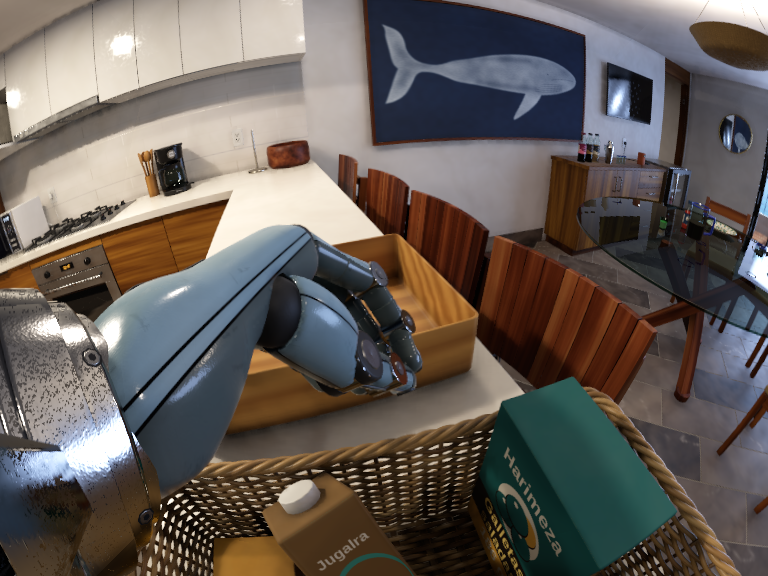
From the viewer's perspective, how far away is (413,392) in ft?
1.32

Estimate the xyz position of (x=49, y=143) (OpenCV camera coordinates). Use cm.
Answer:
(-225.7, -97.5, 134.1)

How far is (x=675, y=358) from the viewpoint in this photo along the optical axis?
5.086 feet

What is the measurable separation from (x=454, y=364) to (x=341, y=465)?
232 mm

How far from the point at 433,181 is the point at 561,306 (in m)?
2.01

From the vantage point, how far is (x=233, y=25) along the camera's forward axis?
1.29 m

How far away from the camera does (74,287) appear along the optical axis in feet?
4.53

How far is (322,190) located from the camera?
128.3 cm

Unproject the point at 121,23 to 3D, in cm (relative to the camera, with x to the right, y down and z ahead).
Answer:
(-141.2, -142.2, 103.0)

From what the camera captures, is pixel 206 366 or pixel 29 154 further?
pixel 29 154

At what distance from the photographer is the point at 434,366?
39.2 cm

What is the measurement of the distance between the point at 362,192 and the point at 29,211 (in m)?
2.23

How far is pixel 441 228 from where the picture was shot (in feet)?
3.37

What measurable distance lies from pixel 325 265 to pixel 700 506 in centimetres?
178.9

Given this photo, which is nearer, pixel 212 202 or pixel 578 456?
pixel 578 456

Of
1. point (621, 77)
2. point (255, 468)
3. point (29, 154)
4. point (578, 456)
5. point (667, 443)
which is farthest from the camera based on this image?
point (621, 77)

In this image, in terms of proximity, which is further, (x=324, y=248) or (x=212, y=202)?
(x=212, y=202)

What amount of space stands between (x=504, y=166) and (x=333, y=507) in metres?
2.86

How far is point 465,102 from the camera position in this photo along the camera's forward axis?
2185mm

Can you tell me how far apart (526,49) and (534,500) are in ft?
9.80

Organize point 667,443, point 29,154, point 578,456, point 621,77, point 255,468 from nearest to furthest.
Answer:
point 578,456 < point 255,468 < point 667,443 < point 29,154 < point 621,77

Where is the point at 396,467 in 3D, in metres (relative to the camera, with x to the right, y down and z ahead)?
(0.009, 0.125, 0.214)

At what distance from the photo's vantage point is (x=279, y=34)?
1400 mm
